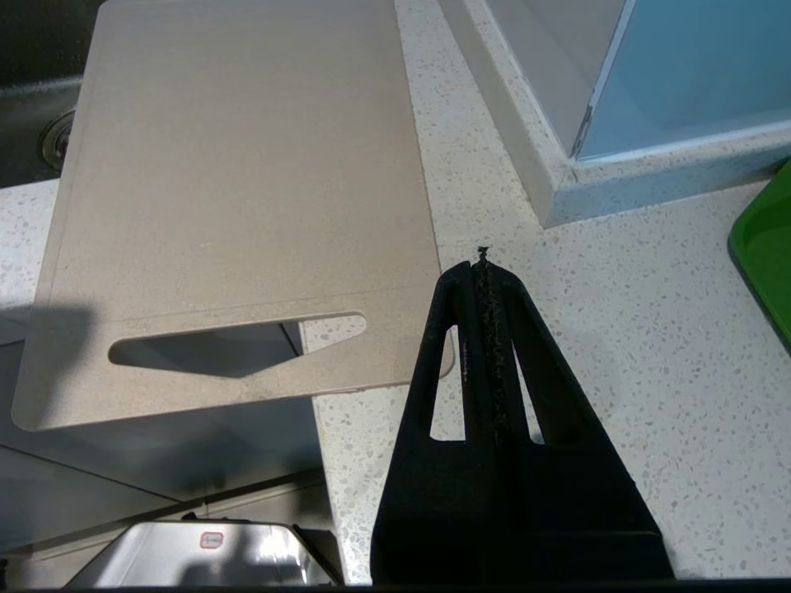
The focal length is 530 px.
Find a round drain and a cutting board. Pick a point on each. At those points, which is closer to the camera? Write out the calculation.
Round drain: pixel (53, 141), depth ≈ 66.7 cm
Cutting board: pixel (241, 217), depth ≈ 35.4 cm
Depths: 35.4 < 66.7
Closer to the camera: cutting board
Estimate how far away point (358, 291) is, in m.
0.330
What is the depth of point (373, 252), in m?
0.343
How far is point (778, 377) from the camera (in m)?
0.318
